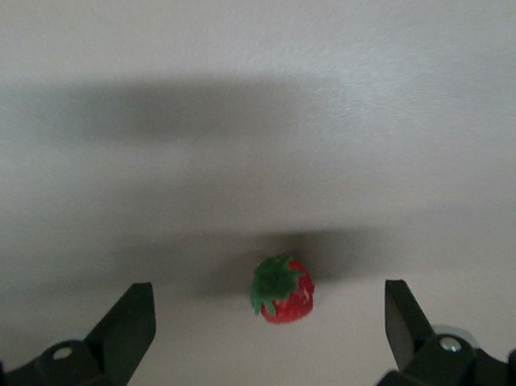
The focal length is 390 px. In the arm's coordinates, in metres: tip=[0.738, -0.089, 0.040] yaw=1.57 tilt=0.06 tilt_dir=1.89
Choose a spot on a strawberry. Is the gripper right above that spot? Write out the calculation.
Strawberry: pixel (283, 285)
Spot straight below the gripper: (269, 249)
Error right in the picture ~ 0.006 m
Error up in the picture ~ -0.011 m
Picture right, in the arm's axes = (cos(yaw), sin(yaw)) = (cos(1.57), sin(1.57)) = (0.001, 1.000)
Picture up, in the arm's axes = (-sin(yaw), cos(yaw)) = (-1.000, 0.001)
Move = error right * picture right + error up * picture up = 0.006 * (0.001, 1.000) + (-0.011) * (-1.000, 0.001) = (0.011, 0.006) m
Goal = tip + move = (0.738, -0.089) + (0.011, 0.006) = (0.749, -0.083) m
Distance to move = sqrt(0.011**2 + 0.006**2) = 0.013 m
Lined up (within 0.02 m)? 0.013 < 0.02, so yes
